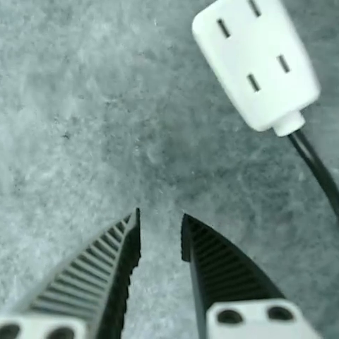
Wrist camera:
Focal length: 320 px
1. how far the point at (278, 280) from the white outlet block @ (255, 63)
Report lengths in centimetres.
8.4 centimetres
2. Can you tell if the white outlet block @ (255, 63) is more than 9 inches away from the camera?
No
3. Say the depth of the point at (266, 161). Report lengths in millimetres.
125 millimetres
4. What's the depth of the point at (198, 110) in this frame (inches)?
5.0 inches
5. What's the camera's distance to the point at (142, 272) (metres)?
0.137 metres
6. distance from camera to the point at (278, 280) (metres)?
0.129 metres
